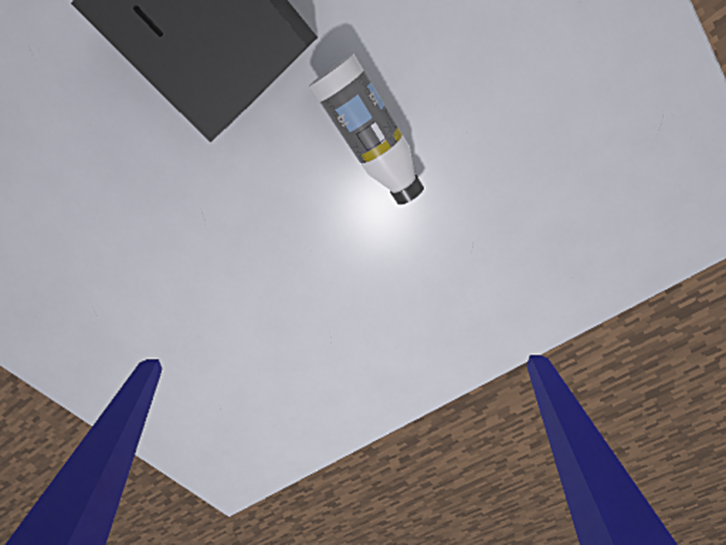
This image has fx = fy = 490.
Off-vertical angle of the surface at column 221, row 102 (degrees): 90
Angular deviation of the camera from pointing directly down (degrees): 31
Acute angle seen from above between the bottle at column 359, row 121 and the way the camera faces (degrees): 38
